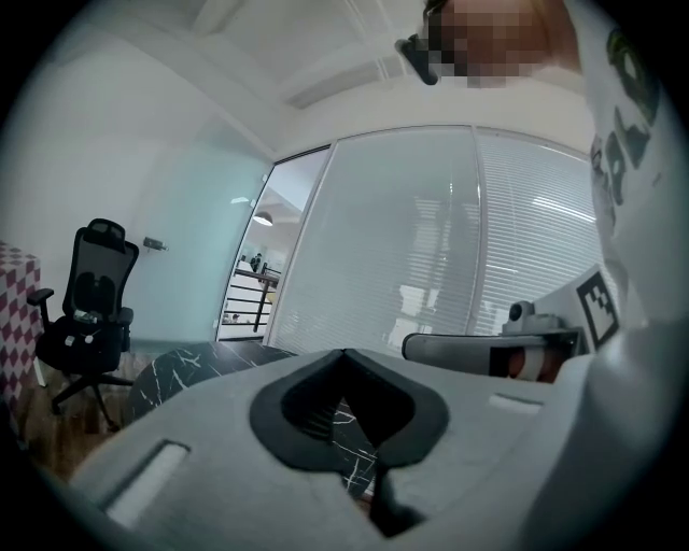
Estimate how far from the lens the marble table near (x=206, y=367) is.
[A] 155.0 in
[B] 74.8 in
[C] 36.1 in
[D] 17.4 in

D

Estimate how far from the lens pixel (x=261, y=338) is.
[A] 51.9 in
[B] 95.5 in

B

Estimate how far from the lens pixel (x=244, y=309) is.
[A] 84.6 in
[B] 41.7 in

A

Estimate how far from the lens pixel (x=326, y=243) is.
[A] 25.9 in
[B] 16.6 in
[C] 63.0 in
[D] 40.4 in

D

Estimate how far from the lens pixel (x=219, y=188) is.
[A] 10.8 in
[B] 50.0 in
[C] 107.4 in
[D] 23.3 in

B

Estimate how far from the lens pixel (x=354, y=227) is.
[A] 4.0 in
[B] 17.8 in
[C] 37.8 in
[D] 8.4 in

C

